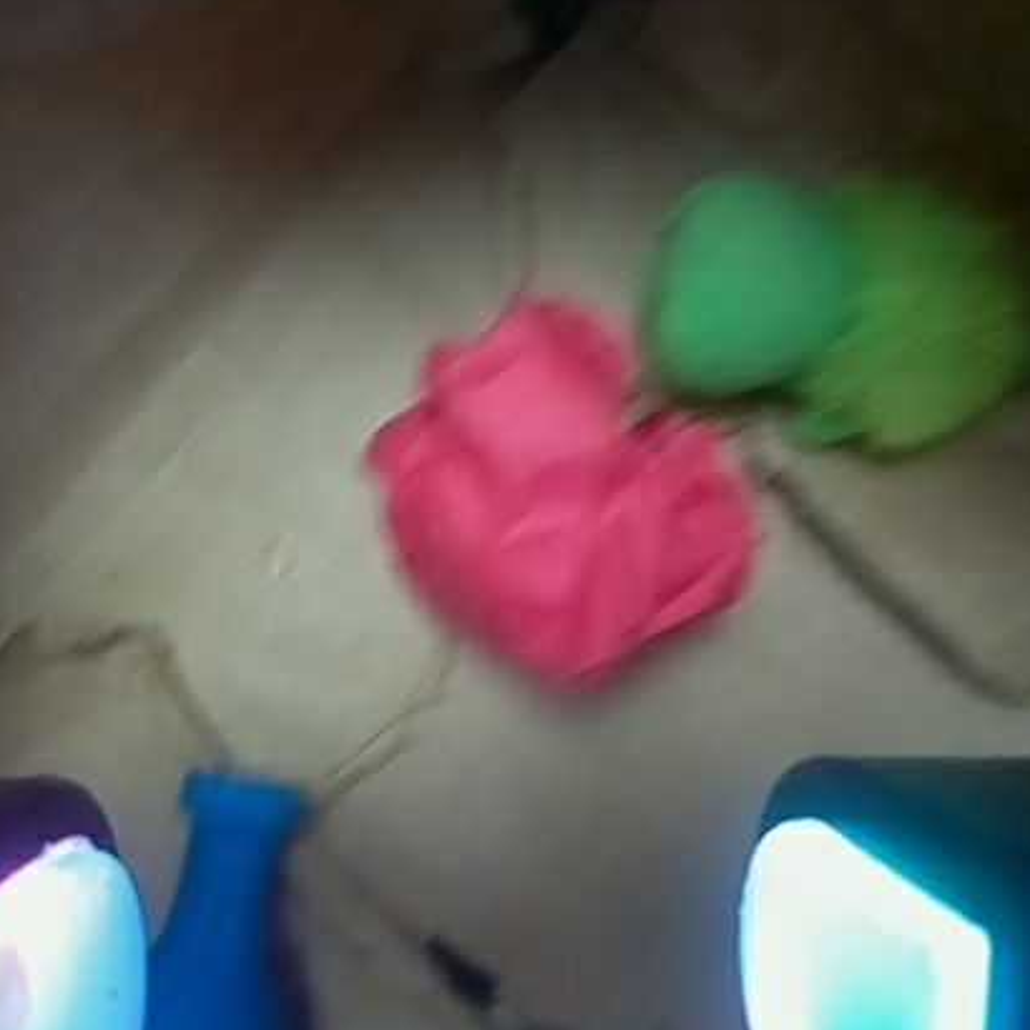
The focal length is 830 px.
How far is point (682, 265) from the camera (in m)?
0.129
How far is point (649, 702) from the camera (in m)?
0.143
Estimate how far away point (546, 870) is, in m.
0.137
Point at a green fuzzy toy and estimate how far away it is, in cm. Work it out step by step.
Location: (752, 280)
Edges: (727, 395), (775, 179)
Size in the image = sqrt((775 - 727)^2 + (395 - 179)^2) = 221 px
Actual size: about 3.4 cm
Distance = focal length * actual size / size in the image = 830 * 3.4 / 221 = 12.8 cm
